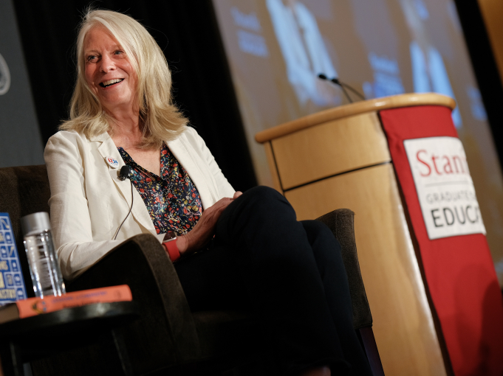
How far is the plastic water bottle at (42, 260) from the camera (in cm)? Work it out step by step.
Opposite edges: (32, 213), (50, 295)
Physical size ~ 20.4 cm
Apparent size = sqrt((50 - 32)**2 + (295 - 213)**2) = 84 px
Focal length ~ 2400 px
Depth = focal length * physical size / apparent size = 2400 * 20.4 / 84 = 582.9 cm
